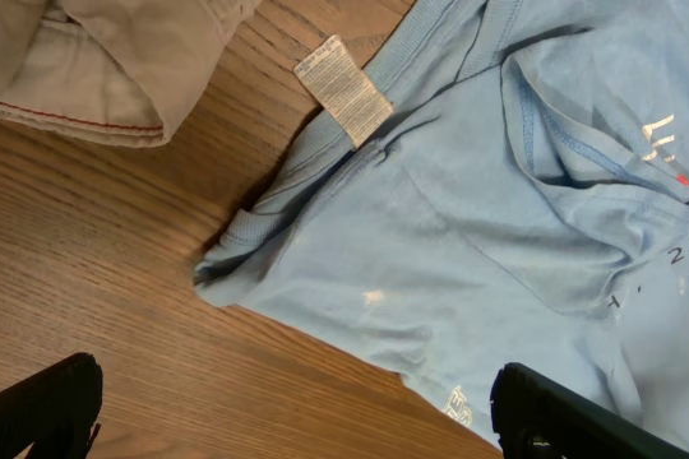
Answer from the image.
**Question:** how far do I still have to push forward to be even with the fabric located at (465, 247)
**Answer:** About 14.9cm.

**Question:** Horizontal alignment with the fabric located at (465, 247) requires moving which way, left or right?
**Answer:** Right, that's it.

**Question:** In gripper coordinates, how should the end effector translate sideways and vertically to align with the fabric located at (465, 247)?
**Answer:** Go 10.0cm right and 4.7cm down.

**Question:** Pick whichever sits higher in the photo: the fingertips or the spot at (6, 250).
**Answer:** The spot at (6, 250) is higher in the photo.

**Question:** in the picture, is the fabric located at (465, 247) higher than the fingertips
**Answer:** Yes.

